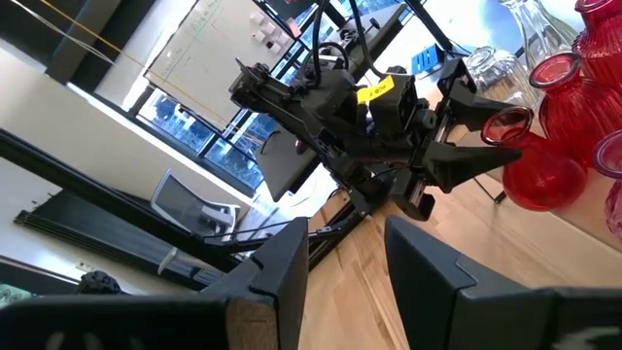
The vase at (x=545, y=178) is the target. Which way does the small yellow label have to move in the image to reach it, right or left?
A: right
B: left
A

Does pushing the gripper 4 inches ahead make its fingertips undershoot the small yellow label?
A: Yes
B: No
A

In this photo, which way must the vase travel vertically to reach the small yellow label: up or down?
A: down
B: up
B

